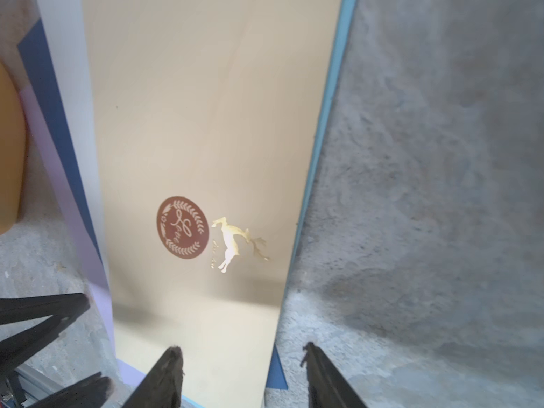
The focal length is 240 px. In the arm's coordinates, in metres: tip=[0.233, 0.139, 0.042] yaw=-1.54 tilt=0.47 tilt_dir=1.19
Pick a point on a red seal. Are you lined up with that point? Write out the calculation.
Red seal: at (182, 226)
Where the gripper would land: (269, 308)
Gap right in the image ≈ -0.052 m
Gap up in the image ≈ 0.036 m
Image right, in the arm's axes = (cos(yaw), sin(yaw)) = (cos(-1.54), sin(-1.54)) = (0.031, -1.000)
Image up, in the arm's axes = (-sin(yaw), cos(yaw)) = (1.000, 0.031)
Move = gap right × image right + gap up × image up = -0.052 × (0.031, -1.000) + 0.036 × (1.000, 0.031) = (0.034, 0.053) m
Goal = tip + move = (0.233, 0.139) + (0.034, 0.053) = (0.267, 0.192) m
Distance to move = √(0.034² + 0.053²) = 0.063 m
Lined up (within 0.02 m)? 0.063 ≥ 0.02, so no
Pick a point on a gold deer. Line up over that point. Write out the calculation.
Gold deer: at (229, 231)
Where the gripper would land: (269, 308)
Gap right in the image ≈ -0.023 m
Gap up in the image ≈ 0.037 m
Image right, in the arm's axes = (cos(yaw), sin(yaw)) = (cos(-1.54), sin(-1.54)) = (0.031, -1.000)
Image up, in the arm's axes = (-sin(yaw), cos(yaw)) = (1.000, 0.031)
Move = gap right × image right + gap up × image up = -0.023 × (0.031, -1.000) + 0.037 × (1.000, 0.031) = (0.036, 0.024) m
Goal = tip + move = (0.233, 0.139) + (0.036, 0.024) = (0.269, 0.163) m
Distance to move = √(0.036² + 0.024²) = 0.043 m
Already lined up (within 0.02 m)? 0.043 ≥ 0.02, so no
